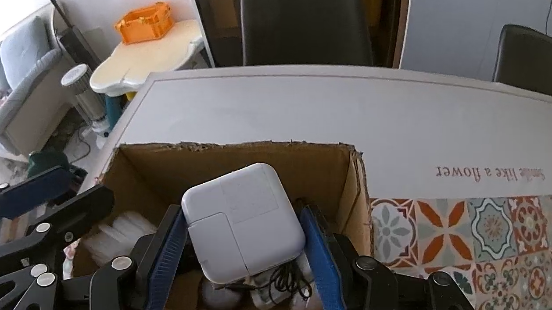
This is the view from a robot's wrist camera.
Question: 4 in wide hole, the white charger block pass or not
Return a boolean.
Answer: True

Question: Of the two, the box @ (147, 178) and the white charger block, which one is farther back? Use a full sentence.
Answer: In terms of distance to the camera, between the box @ (147, 178) and the white charger block the larger belongs to the box.

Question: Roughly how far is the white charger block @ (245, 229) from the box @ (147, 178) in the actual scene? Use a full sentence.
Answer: The segment joining the white charger block @ (245, 229) and the box @ (147, 178) has a length of 8.7 in.

